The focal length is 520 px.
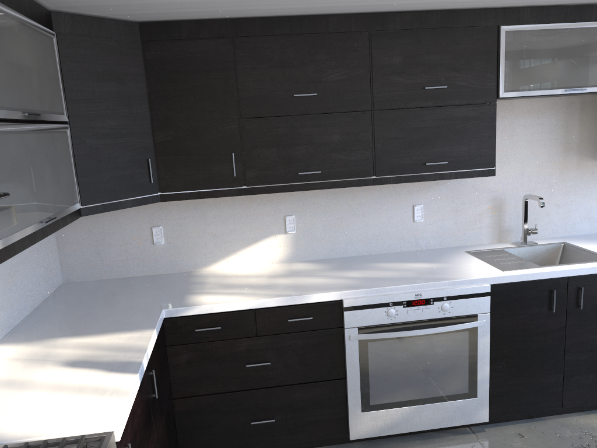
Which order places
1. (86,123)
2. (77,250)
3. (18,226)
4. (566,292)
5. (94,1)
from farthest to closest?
1. (77,250)
2. (566,292)
3. (86,123)
4. (94,1)
5. (18,226)

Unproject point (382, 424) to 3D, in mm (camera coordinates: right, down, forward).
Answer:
(453, 1036, 2777)

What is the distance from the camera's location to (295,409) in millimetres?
2726

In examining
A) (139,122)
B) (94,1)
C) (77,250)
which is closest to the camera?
(94,1)

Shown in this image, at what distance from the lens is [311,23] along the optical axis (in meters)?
2.68

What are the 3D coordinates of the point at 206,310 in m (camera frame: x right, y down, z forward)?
(-0.46, 0.39, 2.56)

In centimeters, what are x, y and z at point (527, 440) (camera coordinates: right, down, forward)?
(123, 112, 277)

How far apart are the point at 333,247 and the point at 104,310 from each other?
141 cm

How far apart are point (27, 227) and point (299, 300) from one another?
4.28ft

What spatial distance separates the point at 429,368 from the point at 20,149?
2166mm

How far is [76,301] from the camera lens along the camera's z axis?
9.00ft

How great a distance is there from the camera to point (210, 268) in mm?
3203

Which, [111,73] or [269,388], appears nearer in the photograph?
[111,73]

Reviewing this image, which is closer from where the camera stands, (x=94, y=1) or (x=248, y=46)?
(x=94, y=1)

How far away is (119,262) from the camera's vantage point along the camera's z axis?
3125mm

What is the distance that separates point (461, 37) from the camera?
279cm

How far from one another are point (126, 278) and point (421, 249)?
186cm

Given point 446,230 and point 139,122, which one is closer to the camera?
point 139,122

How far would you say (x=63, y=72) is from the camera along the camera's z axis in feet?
7.54

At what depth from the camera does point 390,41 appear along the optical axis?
2.75 meters

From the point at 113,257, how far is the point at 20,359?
112 cm

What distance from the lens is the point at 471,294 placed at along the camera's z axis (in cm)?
270

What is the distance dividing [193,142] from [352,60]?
95cm
